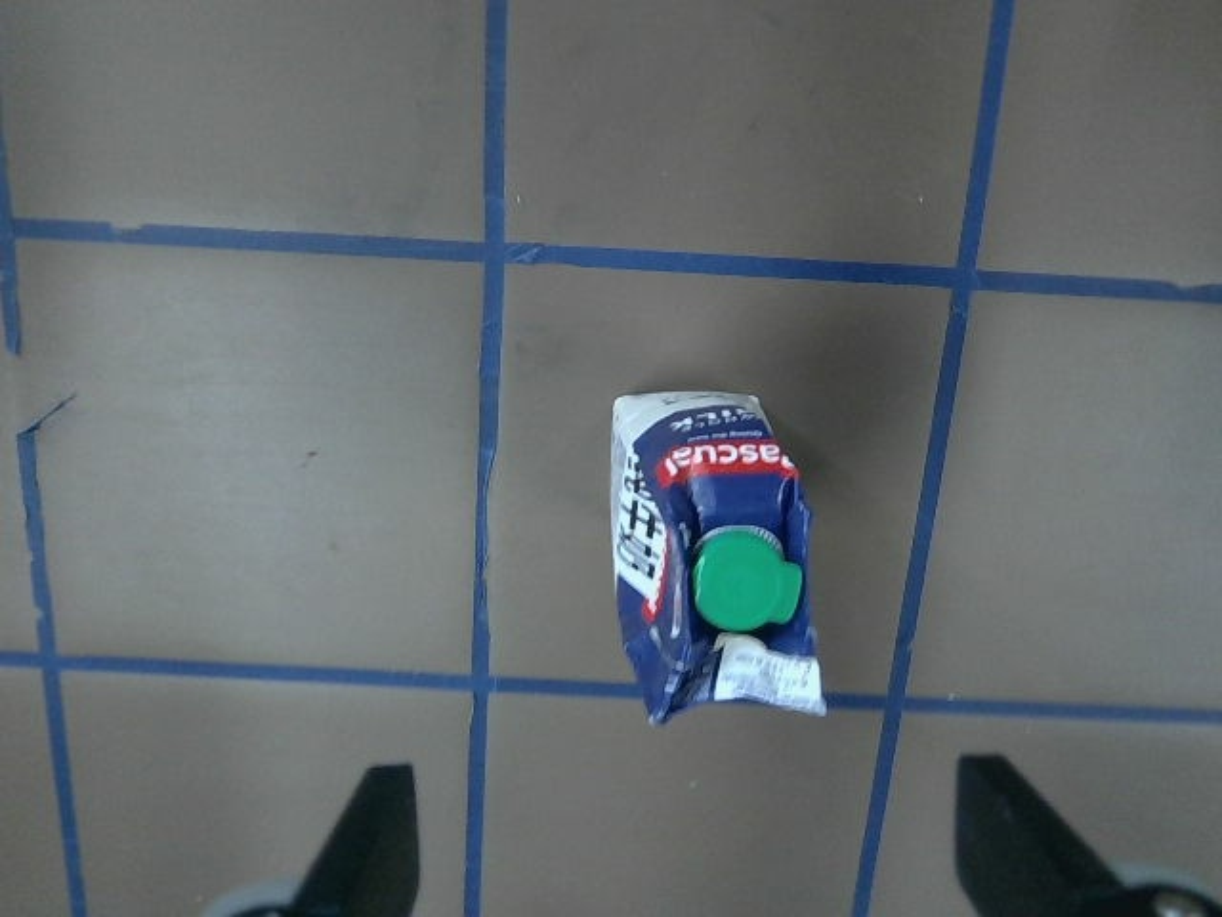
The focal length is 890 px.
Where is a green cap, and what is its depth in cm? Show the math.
Location: (749, 587)
Endpoints: (694, 578), (800, 578)
Size in the image = 800 − 694 = 106 px
Real size ≈ 3.4 cm
Distance = focal length × real size / size in the image = 890 × 3.4 / 106 = 28.5 cm
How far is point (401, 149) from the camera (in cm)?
43.0
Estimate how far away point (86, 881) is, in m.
0.54
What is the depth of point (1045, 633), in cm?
49.9
